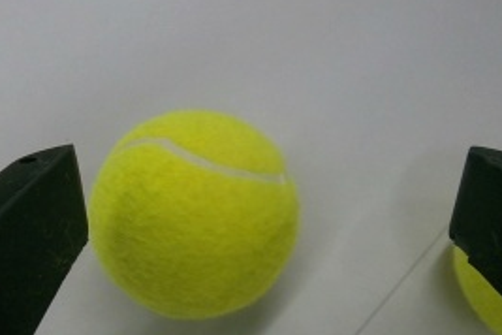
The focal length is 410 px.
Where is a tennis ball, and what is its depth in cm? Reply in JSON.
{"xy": [194, 204], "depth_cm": 10.5}
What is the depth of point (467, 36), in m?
0.228
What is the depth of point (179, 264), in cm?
10.7
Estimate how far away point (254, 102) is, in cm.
19.5
